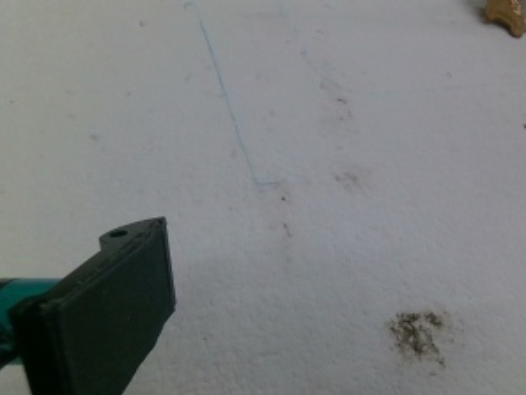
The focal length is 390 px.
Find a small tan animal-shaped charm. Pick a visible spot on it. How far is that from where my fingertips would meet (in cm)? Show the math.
Where the fingertips would meet: pixel (349, 238), depth ≈ 11.4 cm
Small tan animal-shaped charm: pixel (510, 18), depth ≈ 29.6 cm
Forward = object depth − fingertip depth = 29.6 − 11.4 = 18.2 cm
Right of the fingertips ≈ 14.1 cm
Down from the fingertips ≈ -15.8 cm
Distance = √(forward² + right² + down²) = √(18.2² + 14.1² + (-15.8)²) = 27.9 cm
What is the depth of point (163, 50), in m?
0.21
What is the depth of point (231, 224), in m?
0.15
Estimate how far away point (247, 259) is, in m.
0.15
